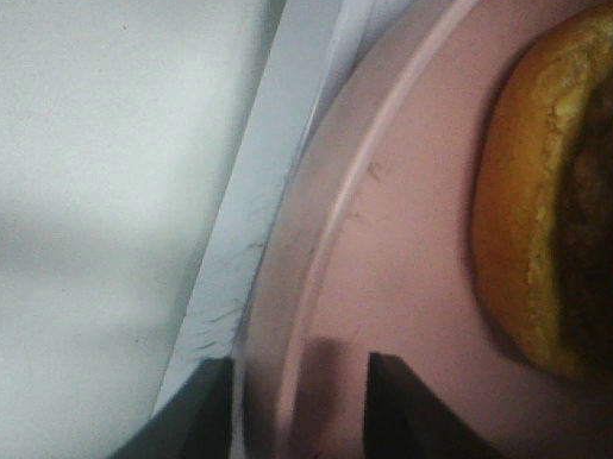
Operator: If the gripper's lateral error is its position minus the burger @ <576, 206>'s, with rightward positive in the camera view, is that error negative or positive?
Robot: negative
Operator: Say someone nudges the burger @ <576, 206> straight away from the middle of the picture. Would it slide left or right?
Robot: right
